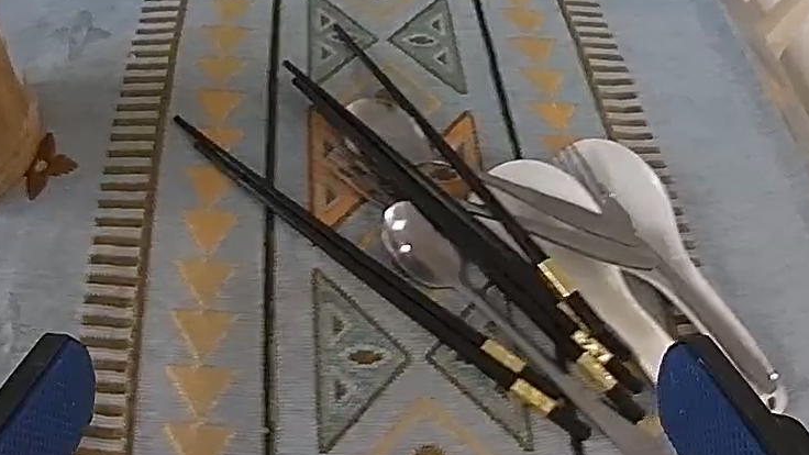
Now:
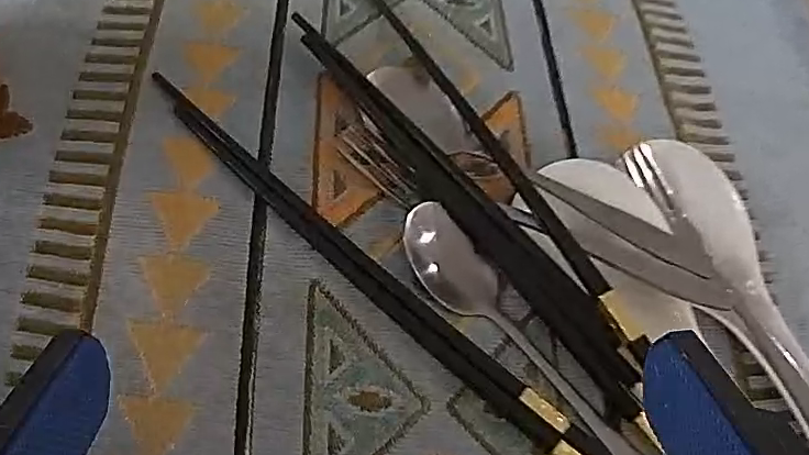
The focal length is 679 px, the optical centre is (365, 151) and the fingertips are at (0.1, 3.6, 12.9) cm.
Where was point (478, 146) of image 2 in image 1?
[439, 156]
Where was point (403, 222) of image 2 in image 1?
[382, 219]
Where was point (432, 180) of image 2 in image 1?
[402, 185]
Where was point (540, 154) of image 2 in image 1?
[490, 159]
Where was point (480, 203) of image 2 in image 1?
[441, 200]
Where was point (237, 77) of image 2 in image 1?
[242, 115]
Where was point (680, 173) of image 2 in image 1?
[609, 164]
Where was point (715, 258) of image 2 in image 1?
[639, 230]
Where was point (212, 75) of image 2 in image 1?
[222, 115]
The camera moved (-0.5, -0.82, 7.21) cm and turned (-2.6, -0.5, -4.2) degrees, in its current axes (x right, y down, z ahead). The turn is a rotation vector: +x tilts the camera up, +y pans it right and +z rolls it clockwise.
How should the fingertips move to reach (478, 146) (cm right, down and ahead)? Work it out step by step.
Same point in image 1: (439, 156)
Lens distortion: small
Without the rotation = (439, 156) rotated by (2.6, 0.5, 4.2) degrees = (446, 131)
Shift in x = 446 - 478 = -32 px
Pixels from centre = 446 - 365 = 81 px
Depth = (focal length × move right - pixels from centre × move ahead) / shift = (679 × (-0.5) - 81 × 7.21) / (-32) = (-339.5 - 584.01) / (-32) = -923.51 / (-32) = 28.9 cm
Right of the camera = (x - centre x) × depth / focal length = (478 - 365) × 28.9 / 679 = 4.8 cm
Down from the camera = (y - centre y) × depth / focal length = (146 - 151) × 28.9 / 679 = -0.2 cm
Offset = (right, down, depth) - fingertips = (4.8, -0.2, 28.9) - (0.1, 3.6, 12.9) = (4.7, -3.8, 16.0) cm
Would the fingertips close on that exact spot? no
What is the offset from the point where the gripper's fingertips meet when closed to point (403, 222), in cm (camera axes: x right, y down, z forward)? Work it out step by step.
Same point in image 1: (382, 219)
Lens distortion: small
Without the rotation = (382, 219) rotated by (2.6, 0.5, 4.2) degrees = (384, 189)
Shift in y = 189 - 222 = -33 px
Pixels from centre = 189 - 151 = 38 px
Depth = (focal length × move down - pixels from centre × move ahead) / shift = (679 × (-0.82) - 38 × 7.21) / (-33) = (-556.78 - 273.98) / (-33) = -830.76 / (-33) = 25.2 cm
Right of the camera = (x - centre x) × depth / focal length = (403 - 365) × 25.2 / 679 = 1.4 cm
Down from the camera = (y - centre y) × depth / focal length = (222 - 151) × 25.2 / 679 = 2.6 cm
Offset = (right, down, depth) - fingertips = (1.4, 2.6, 25.2) - (0.1, 3.6, 12.9) = (1.3, -1.0, 12.3) cm
Would the fingertips close on that exact spot? no
